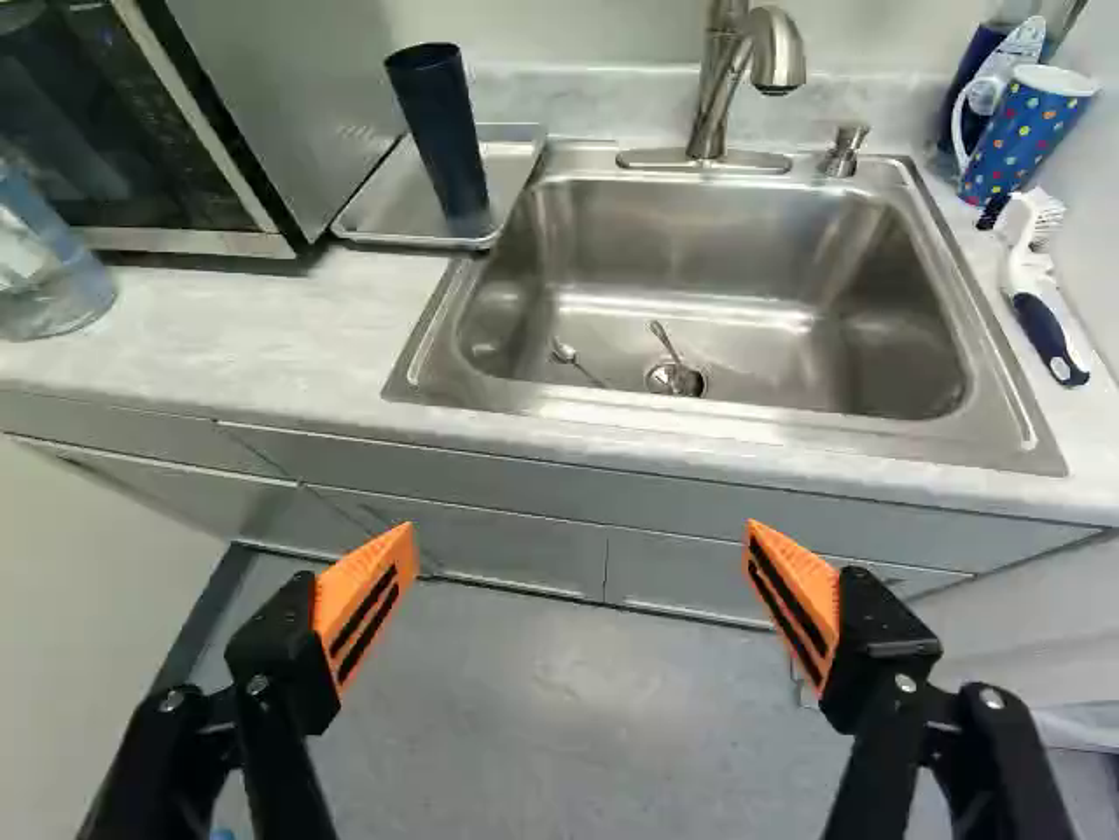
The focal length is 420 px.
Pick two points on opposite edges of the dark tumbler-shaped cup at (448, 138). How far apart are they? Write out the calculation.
Actual size ≈ 7.4 cm
Edges: (418, 149), (475, 130)
Size in pixels = √((475 − 418)² + (149 − 130)²) = 60 px
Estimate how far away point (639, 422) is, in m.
0.40
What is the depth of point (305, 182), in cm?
49.5
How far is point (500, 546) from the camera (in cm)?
75.9
